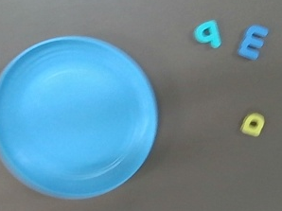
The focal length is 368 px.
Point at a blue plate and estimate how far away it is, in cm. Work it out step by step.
Position in the image: (72, 115)
Edges: (72, 37), (72, 198)
Span in the image = 198 − 37 = 161 px
Real span ≈ 19.7 cm
Distance = focal length × real span / span in the image = 368 × 19.7 / 161 = 45.0 cm
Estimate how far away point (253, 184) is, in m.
0.49
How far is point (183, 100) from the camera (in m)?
0.45
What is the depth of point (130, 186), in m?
0.48
